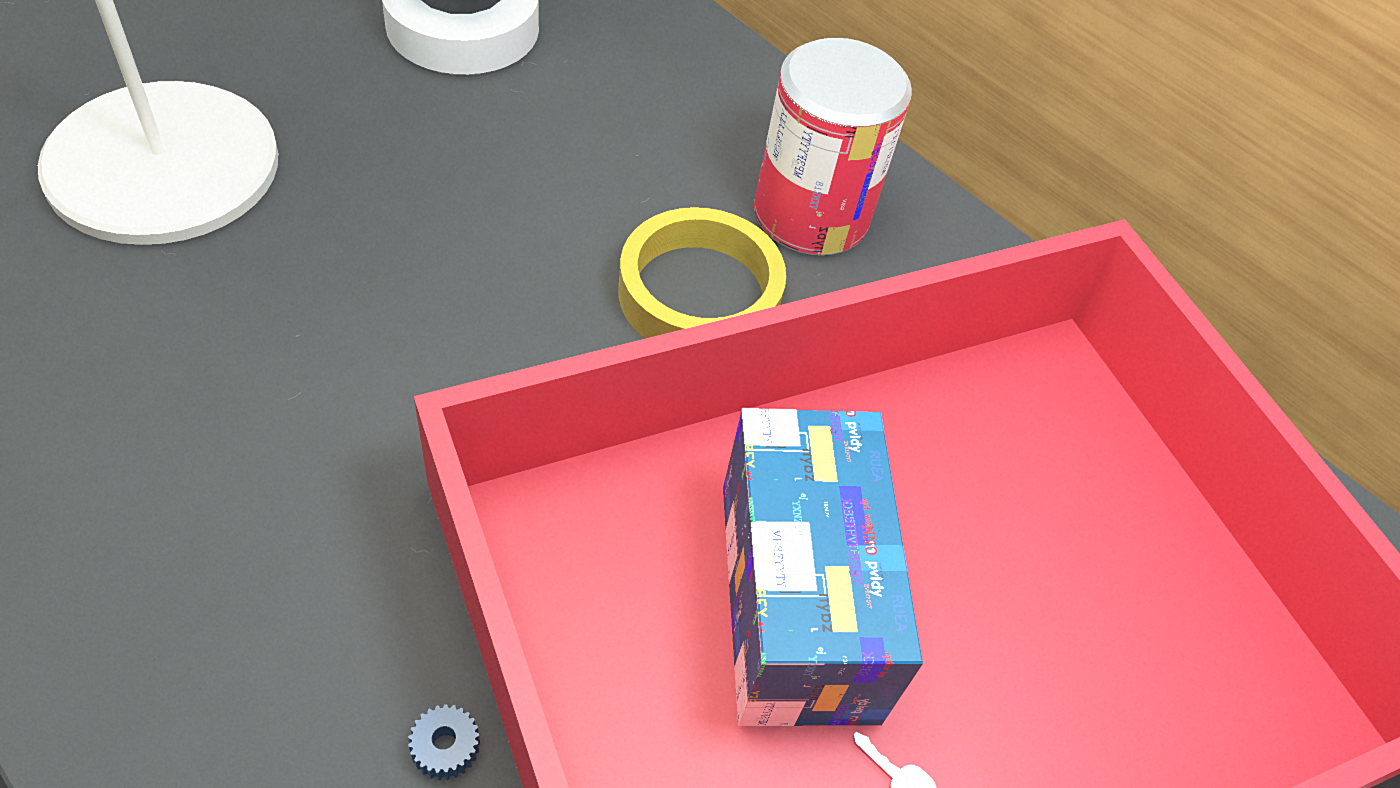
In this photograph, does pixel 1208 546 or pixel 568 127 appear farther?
pixel 568 127

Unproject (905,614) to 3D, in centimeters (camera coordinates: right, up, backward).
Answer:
(8.6, -9.2, -47.6)

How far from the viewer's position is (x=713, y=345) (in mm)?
558

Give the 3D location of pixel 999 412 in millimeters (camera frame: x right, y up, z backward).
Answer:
(168, -10, -638)

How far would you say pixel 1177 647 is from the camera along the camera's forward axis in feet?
1.846

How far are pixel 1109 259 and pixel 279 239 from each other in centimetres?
47.6

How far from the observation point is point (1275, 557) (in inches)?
22.87

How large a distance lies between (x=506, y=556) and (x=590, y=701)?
0.084 meters

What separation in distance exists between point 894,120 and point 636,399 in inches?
8.34

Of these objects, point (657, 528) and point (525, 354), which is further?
point (525, 354)

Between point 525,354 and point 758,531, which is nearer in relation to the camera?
point 758,531

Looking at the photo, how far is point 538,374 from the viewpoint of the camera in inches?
20.84

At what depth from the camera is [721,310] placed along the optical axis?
2.177 feet

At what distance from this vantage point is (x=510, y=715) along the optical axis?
0.459 metres

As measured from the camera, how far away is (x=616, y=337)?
25.33 inches

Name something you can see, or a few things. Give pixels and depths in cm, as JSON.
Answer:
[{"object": "can", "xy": [830, 144], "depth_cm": 62.3}]

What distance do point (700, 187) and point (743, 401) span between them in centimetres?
17.6

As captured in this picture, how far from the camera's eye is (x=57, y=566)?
0.527 m
